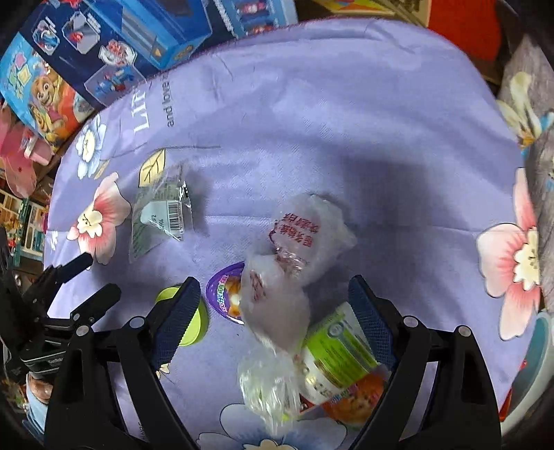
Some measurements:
[request] In this picture, how far from the camera is pixel <231, 378>? Give it in cm.
[reply] Depth: 14.4 centimetres.
[request] In this picture, how far from the camera is pixel <381, 258>? Give it in cm.
[reply] Depth: 14.3 centimetres.
[request] In this picture, how far from the camera is pixel <324, 356>? Give it in cm.
[reply] Depth: 9.6 centimetres.
[request] In this picture, how far from the camera is pixel <275, 279>? Give it in cm.
[reply] Depth: 11.4 centimetres.
